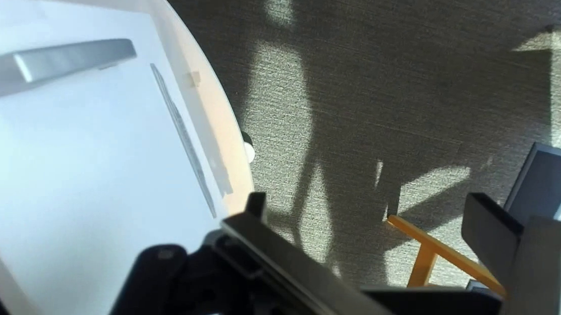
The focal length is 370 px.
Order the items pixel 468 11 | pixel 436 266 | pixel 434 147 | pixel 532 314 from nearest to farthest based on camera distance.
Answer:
pixel 532 314
pixel 468 11
pixel 434 147
pixel 436 266

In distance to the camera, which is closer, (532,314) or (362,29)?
(532,314)

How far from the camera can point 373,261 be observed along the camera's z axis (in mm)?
1435

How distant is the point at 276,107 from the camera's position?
1.216m

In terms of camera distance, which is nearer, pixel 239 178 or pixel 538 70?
pixel 239 178

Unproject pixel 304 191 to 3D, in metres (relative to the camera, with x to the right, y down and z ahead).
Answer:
(0.088, 0.123, 1.321)

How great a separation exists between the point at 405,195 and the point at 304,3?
75.7 centimetres

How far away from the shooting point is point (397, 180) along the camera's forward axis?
4.348 feet

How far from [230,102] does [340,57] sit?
0.381 m

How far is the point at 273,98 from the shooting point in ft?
3.955

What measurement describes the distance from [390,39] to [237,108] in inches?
21.16

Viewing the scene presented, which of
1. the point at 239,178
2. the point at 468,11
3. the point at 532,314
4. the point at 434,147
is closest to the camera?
the point at 532,314

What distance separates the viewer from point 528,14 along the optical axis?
3.775 ft

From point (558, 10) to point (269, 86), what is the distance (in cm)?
96.1

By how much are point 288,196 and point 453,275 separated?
767mm

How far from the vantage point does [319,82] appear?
1196mm

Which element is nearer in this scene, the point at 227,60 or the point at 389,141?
the point at 227,60

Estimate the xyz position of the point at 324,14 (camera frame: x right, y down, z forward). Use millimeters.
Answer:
(134, -439, 1128)

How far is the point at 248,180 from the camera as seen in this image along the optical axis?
50.7 cm

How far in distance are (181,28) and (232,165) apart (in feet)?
0.591

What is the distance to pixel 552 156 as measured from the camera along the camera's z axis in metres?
1.322

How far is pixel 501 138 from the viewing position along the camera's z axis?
1.290 metres

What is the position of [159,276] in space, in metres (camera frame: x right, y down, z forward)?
(-0.030, 0.029, 0.093)
